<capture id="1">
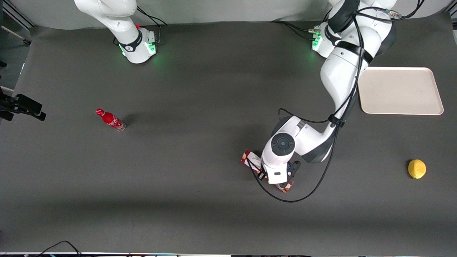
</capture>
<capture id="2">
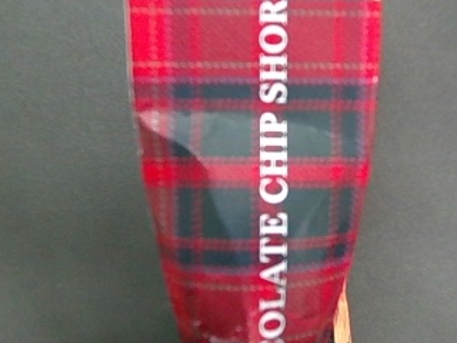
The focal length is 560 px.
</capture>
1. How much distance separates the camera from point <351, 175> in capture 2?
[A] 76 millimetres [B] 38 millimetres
A
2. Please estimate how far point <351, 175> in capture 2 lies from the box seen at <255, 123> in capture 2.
16 millimetres
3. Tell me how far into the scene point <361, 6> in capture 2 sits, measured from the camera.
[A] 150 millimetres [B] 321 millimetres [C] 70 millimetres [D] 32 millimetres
C
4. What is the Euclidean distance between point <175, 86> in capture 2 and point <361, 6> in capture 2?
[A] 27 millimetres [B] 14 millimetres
A
